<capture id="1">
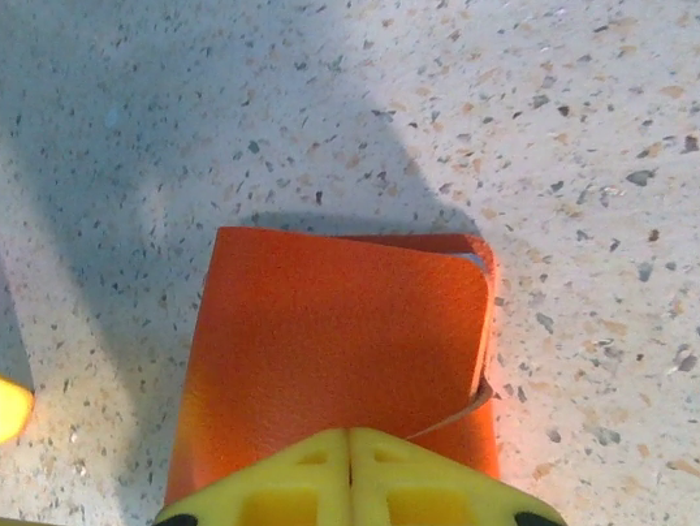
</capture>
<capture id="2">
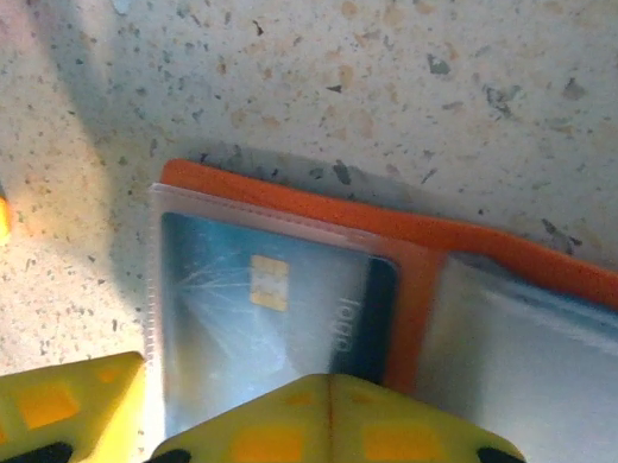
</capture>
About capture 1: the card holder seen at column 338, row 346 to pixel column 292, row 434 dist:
2.0 cm
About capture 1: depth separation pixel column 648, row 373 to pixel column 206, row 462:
2.2 cm
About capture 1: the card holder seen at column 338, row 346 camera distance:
9.7 cm
